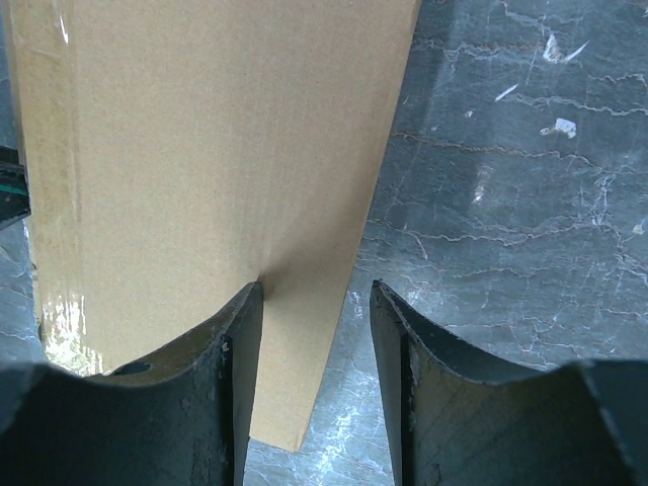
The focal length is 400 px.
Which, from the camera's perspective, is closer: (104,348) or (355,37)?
(355,37)

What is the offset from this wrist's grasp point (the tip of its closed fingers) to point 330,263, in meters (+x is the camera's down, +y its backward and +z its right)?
(-0.010, -0.017, 0.006)

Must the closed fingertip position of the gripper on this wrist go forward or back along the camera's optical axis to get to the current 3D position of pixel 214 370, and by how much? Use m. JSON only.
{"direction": "back", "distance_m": 0.070}

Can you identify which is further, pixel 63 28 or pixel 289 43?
pixel 63 28

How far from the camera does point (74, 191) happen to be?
187 mm

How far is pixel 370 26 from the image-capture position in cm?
13.4

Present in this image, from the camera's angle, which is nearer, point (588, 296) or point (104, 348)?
point (588, 296)

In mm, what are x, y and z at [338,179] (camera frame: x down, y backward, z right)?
(-25, -154, 6)

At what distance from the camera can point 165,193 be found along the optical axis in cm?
17.3

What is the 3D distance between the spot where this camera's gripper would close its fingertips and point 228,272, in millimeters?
47

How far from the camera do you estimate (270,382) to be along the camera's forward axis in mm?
193

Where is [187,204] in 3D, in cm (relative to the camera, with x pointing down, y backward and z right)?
(-1.7, -17.2, -5.8)

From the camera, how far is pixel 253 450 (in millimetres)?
231

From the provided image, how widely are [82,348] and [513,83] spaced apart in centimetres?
24.5

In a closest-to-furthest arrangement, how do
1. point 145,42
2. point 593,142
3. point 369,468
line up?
point 593,142, point 145,42, point 369,468

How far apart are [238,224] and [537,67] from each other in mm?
123

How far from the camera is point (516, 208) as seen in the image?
0.147m

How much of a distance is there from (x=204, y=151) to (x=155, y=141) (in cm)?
2.3

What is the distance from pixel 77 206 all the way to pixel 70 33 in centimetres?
7.5

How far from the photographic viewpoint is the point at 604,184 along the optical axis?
0.449 feet

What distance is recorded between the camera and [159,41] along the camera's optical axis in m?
0.152

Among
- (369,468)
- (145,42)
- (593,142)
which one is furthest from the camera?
(369,468)

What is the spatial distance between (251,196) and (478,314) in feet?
0.349

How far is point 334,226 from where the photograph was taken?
16.1 centimetres

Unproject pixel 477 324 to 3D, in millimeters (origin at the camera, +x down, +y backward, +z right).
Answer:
(34, -168, 66)

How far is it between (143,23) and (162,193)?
0.067m

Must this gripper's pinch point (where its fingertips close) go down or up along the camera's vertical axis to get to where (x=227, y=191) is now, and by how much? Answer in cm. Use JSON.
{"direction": "up", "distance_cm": 4.0}
